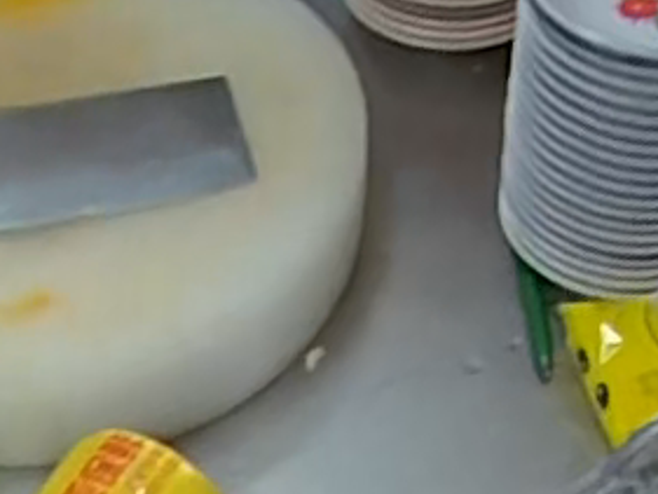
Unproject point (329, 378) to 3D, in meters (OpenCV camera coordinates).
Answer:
(0.000, 0.077, 0.777)

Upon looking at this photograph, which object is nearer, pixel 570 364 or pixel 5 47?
pixel 570 364

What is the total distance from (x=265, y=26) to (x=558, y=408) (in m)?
0.310

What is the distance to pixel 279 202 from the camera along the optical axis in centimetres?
78.6

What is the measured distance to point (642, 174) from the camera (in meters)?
0.699

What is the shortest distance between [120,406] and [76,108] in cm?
21.8

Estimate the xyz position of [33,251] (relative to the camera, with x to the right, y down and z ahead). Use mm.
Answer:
(-168, 3, 745)

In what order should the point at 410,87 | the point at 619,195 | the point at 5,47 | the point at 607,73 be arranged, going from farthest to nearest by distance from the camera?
the point at 410,87, the point at 5,47, the point at 619,195, the point at 607,73

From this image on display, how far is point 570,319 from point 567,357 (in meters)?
0.029

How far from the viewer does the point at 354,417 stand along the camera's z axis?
0.762 m

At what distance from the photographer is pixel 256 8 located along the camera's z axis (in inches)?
34.21

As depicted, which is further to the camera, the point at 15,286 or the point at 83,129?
the point at 83,129

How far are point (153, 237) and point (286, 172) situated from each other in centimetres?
9.5

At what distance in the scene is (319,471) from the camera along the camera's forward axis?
0.731 m

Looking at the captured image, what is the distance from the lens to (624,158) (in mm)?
692

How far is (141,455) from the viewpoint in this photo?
2.052ft

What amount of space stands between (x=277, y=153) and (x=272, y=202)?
0.129ft

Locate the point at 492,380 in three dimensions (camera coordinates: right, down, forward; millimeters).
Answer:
(96, 79, 779)

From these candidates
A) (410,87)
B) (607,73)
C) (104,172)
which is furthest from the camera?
(410,87)

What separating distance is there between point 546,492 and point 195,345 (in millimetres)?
209

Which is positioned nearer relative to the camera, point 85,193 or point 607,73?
point 607,73

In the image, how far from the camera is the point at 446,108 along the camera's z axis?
1026 mm

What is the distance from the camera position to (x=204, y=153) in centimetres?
79.9
